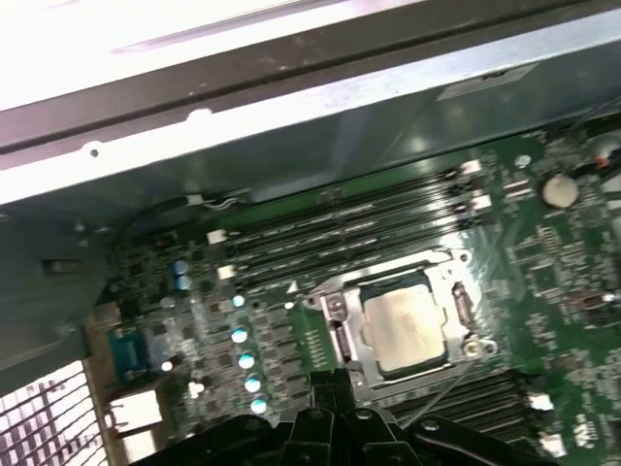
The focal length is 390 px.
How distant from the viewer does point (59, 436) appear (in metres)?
0.160

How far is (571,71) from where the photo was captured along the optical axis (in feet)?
0.451

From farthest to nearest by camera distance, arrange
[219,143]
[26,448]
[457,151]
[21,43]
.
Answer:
[21,43] > [457,151] > [26,448] > [219,143]

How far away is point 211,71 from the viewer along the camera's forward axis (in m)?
0.079

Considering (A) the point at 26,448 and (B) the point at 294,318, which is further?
(B) the point at 294,318

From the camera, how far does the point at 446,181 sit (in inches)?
8.95

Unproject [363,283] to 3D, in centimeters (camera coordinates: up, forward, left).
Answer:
(-2.7, 22.4, -3.2)

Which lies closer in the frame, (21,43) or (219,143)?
(219,143)

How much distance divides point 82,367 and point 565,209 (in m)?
0.283

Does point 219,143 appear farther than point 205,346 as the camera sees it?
No

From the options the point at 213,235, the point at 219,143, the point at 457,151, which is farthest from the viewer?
the point at 457,151

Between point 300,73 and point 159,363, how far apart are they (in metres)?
0.198

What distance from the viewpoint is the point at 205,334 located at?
0.225 meters

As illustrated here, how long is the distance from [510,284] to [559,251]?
3.6 centimetres

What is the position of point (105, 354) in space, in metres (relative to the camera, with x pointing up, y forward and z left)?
(-0.063, 0.205, 0.109)

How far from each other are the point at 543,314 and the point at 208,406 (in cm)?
20.7

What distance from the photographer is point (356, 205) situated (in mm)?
228

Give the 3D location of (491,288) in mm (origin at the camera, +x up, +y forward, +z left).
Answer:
(-31, 229, -109)

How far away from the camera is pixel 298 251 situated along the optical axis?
227 millimetres

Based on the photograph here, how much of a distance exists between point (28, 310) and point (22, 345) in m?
0.015

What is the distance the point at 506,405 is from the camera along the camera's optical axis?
222mm

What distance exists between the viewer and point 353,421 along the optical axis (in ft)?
0.352

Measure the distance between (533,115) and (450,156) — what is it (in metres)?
0.048
